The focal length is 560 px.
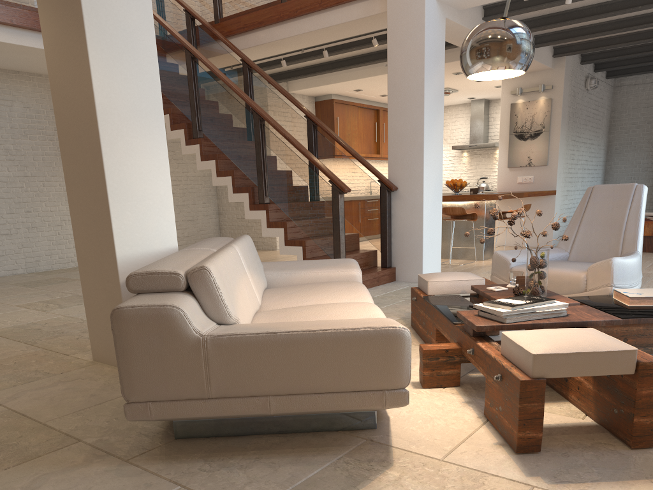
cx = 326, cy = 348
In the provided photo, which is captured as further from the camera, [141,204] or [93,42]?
[141,204]

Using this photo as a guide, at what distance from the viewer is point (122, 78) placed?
123 inches

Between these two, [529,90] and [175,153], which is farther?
[175,153]

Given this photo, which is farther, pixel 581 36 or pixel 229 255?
pixel 581 36

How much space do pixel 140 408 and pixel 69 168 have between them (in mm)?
1952

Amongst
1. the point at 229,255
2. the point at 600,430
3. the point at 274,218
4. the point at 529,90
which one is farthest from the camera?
the point at 529,90

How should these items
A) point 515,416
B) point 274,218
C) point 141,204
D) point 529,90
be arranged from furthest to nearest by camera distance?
point 529,90 > point 274,218 > point 141,204 > point 515,416

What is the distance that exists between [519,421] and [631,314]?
4.07 feet

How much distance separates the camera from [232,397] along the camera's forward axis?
2135 mm

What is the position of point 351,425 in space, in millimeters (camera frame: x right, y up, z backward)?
(108, -340, -2449)

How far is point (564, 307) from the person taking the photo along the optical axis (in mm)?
2740

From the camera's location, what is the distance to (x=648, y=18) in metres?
7.04

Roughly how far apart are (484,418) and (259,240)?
8787 mm

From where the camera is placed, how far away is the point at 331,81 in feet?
31.4

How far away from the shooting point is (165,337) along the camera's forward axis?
2050mm

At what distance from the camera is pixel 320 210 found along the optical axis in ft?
18.7

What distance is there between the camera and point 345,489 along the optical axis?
1968 millimetres

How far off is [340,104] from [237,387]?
9.93 m

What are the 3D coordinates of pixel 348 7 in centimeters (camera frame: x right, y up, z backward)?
(25, 382, -624)

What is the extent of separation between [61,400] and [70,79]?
1784 millimetres

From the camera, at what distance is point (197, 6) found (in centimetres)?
764

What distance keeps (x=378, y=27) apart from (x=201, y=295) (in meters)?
5.67

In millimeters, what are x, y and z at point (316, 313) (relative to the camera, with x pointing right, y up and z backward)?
(-49, 175, -2781)
